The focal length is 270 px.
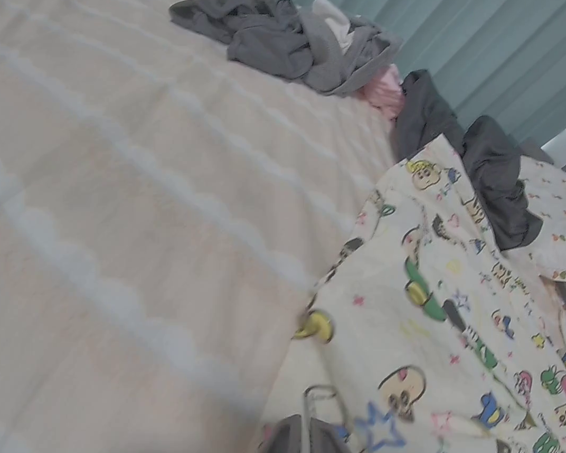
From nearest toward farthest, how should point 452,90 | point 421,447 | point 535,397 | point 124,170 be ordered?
point 421,447 → point 124,170 → point 535,397 → point 452,90

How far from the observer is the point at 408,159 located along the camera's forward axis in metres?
0.334

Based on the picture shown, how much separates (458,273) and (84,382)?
12.66 inches

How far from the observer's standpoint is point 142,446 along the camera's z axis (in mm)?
79

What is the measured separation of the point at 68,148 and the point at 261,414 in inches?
7.38

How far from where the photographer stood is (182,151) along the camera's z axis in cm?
18.8

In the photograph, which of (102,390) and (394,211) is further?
(394,211)

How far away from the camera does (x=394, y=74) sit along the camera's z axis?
0.481 meters

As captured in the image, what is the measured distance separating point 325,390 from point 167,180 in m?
0.153

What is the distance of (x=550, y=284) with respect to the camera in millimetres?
541

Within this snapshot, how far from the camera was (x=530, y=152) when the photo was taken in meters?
1.091

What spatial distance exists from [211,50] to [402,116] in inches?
11.40

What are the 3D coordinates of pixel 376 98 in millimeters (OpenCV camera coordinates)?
(172, -248, 492)

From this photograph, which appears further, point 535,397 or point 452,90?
point 452,90

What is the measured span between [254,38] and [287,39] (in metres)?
0.041

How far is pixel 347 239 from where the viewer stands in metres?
0.210

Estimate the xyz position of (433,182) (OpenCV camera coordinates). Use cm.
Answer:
(19.3, -6.2, 32.8)

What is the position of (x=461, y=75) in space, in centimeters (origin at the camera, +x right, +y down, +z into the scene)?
(85.6, -79.2, 113.6)

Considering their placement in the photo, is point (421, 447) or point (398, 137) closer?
point (421, 447)

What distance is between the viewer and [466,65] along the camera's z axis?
3.588 feet

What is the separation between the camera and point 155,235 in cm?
14.0

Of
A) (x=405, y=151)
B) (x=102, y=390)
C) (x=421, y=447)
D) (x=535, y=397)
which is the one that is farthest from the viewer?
(x=405, y=151)

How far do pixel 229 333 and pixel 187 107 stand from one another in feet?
0.607
